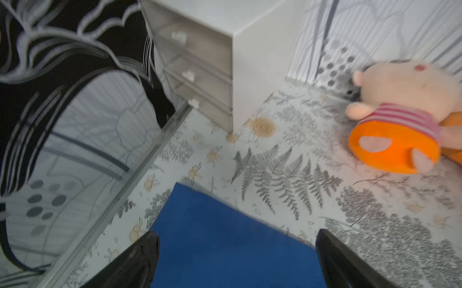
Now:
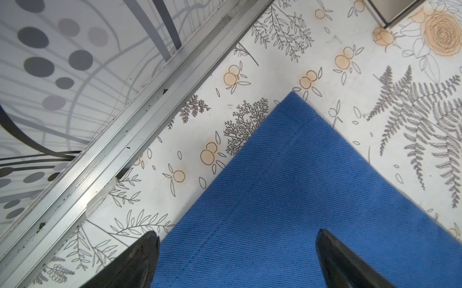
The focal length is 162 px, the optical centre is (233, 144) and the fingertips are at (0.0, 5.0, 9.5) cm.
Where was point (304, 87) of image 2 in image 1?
[191, 176]
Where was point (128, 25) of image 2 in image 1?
[89, 173]
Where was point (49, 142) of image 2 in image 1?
[28, 259]
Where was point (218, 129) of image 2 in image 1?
[141, 215]
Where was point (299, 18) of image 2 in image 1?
[185, 142]
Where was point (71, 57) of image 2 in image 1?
[53, 201]
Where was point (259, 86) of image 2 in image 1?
[164, 183]
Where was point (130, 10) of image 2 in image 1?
[89, 166]
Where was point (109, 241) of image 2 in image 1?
out of view
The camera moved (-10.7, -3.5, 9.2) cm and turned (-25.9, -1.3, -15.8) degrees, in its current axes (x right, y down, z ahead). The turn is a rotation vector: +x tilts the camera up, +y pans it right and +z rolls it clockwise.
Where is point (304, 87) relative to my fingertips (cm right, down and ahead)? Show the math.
Same point in image 1: (191, 176)
Lens distortion: small
Without the rotation = (191, 176) rotated by (25.9, 1.3, 15.8) degrees = (197, 90)
Disparity in x = 197 - 304 = -107 px
Pixels from centre = 197 - 233 = -36 px
Depth = (focal length × move right - pixels from centre × move ahead) / disparity = (162 × (-10.7) - (-36) × 9.2) / (-107) = (-1733.4 - (-331.2)) / (-107) = -1402.2 / (-107) = 13.1 cm
Right of the camera ≈ 5.8 cm
Down from the camera ≈ -4.4 cm
From the fingertips = (right, down, depth) - fingertips = (5.8, -4.4, 13.1) - (0.0, 5.0, 9.5) = (5.8, -9.4, 3.6) cm
Between the fingers? no
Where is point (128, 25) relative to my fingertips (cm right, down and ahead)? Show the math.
Same point in image 1: (89, 173)
Lens distortion: small
Without the rotation = (89, 173) rotated by (25.9, 1.3, 15.8) degrees = (92, 56)
Disparity in x = 92 - 128 = -36 px
Pixels from centre = 92 - 233 = -141 px
Depth = (focal length × move right - pixels from centre × move ahead) / disparity = (162 × (-10.7) - (-141) × 9.2) / (-36) = (-1733.4 - (-1297.2)) / (-36) = -436.2 / (-36) = 12.1 cm
Right of the camera ≈ -7.8 cm
Down from the camera ≈ -8.3 cm
From the fingertips = (right, down, depth) - fingertips = (-7.8, -8.3, 12.1) - (0.0, 5.0, 9.5) = (-7.8, -13.3, 2.6) cm
Between the fingers? no
